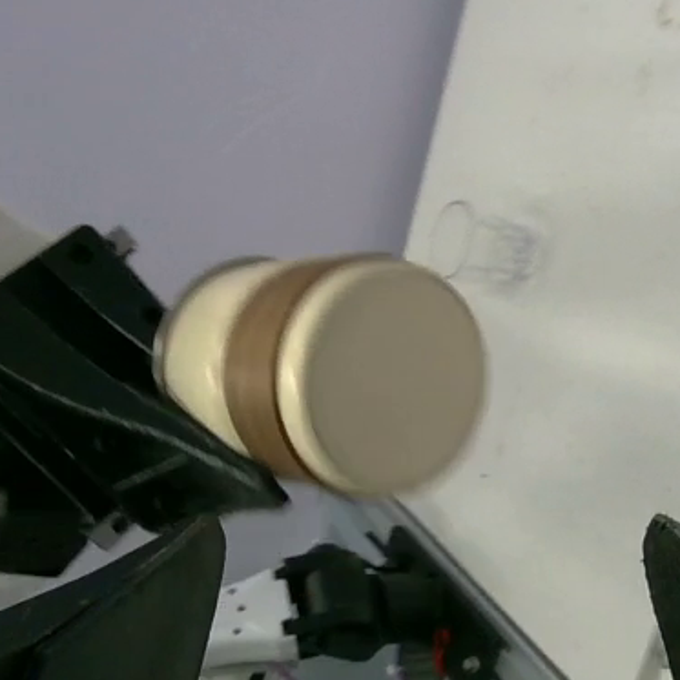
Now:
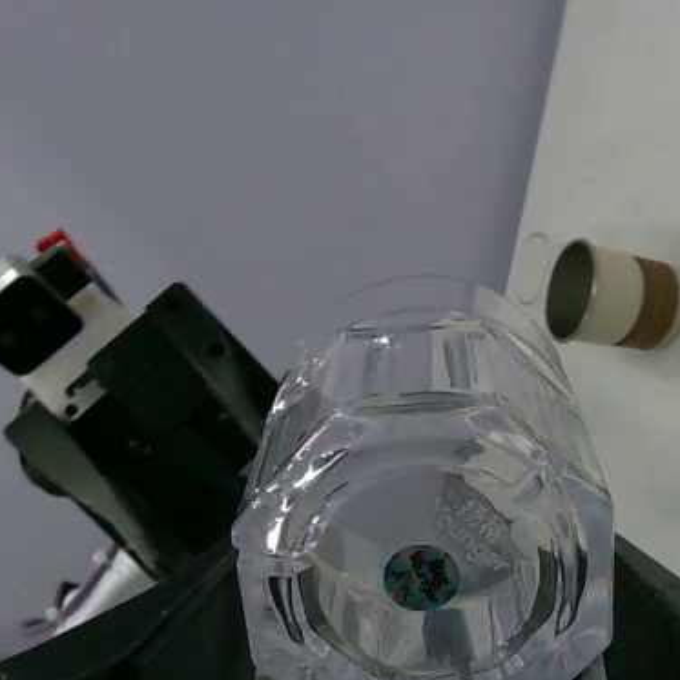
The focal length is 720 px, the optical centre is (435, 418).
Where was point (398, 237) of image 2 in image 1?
[290, 191]
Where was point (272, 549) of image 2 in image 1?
moved
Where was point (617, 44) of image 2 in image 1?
[543, 0]
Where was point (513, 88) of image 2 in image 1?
[419, 35]
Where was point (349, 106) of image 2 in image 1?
[238, 36]
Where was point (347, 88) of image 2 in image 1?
[236, 14]
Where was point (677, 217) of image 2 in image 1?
[613, 196]
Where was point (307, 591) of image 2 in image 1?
moved
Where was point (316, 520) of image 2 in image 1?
moved
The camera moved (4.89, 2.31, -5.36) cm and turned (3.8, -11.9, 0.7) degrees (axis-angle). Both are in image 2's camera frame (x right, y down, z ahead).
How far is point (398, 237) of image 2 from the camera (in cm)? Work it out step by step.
Same point in image 1: (290, 191)
Lens distortion: small
With the camera's turn undone = (290, 191) rotated by (-3.8, 11.9, -0.7) degrees = (440, 247)
Disparity in x = 440 - 398 = 42 px
Pixels from centre = 440 - 435 = 5 px
Depth = (focal length * move right - pixels from centre * move ahead) / disparity = (720 * 4.89 - 5 * (-5.36)) / 42 = (3520.8 - (-26.8)) / 42 = 3547.6 / 42 = 84.5 cm
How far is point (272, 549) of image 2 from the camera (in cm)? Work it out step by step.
Same point in image 1: it moved, so can't triangulate
Estimated depth ≈ 10.8 cm
